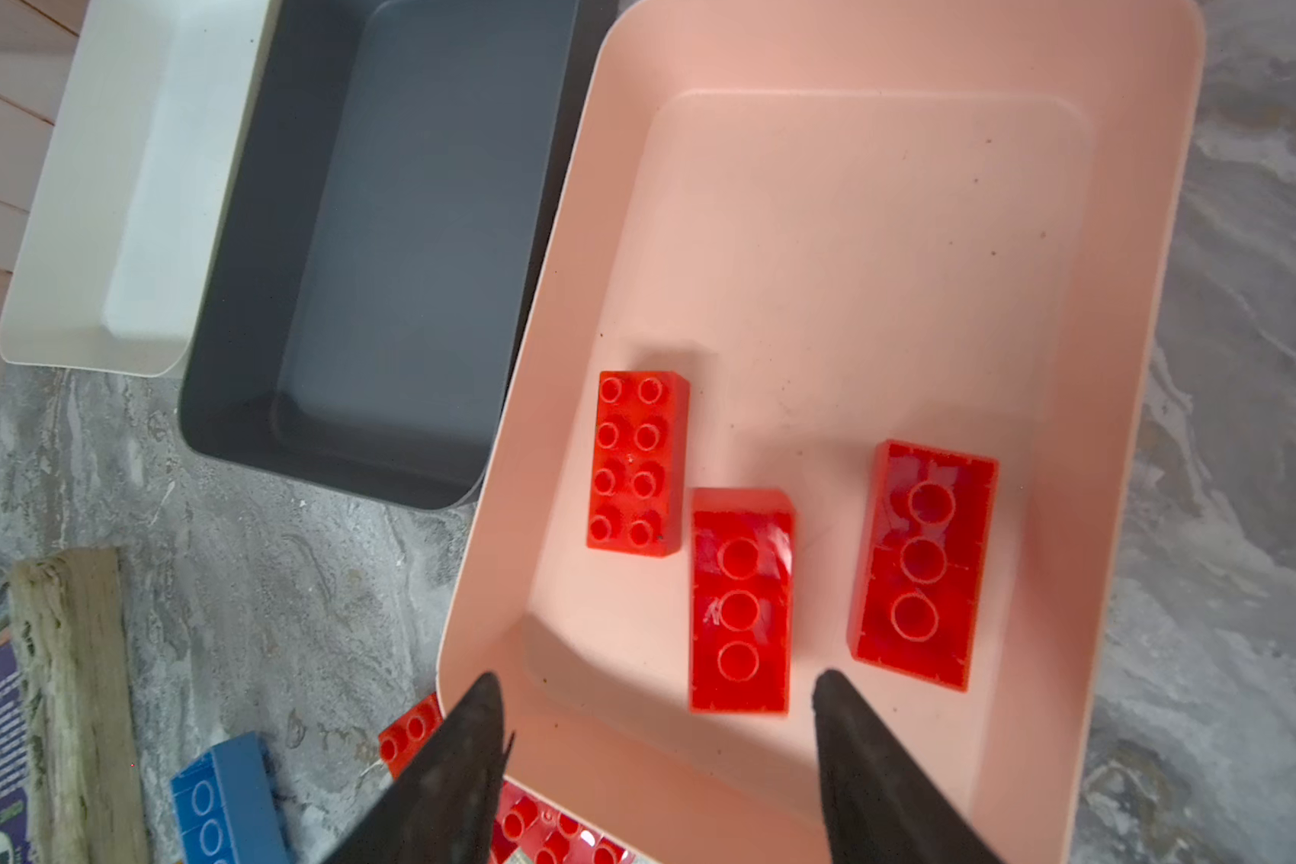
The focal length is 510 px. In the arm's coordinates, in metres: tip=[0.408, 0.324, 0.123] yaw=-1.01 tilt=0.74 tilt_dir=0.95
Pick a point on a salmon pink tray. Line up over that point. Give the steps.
Salmon pink tray: at (873, 236)
Going straight down, the gripper lands at: (712, 639)
Gap right in the image ≈ 0.056 m
Gap up in the image ≈ 0.130 m
Image right, in the arm's axes = (cos(yaw), sin(yaw)) = (cos(-1.01), sin(-1.01)) = (0.532, -0.847)
Image up, in the arm's axes = (-sin(yaw), cos(yaw)) = (0.847, 0.532)
Move = gap right × image right + gap up × image up = 0.056 × (0.532, -0.847) + 0.130 × (0.847, 0.532) = (0.140, 0.022) m
Target = tip + move = (0.408, 0.324) + (0.140, 0.022) = (0.548, 0.346) m
Length of the move = √(0.140² + 0.022²) = 0.142 m
Lined up to begin with (within 0.02 m)? 0.142 ≥ 0.02, so no
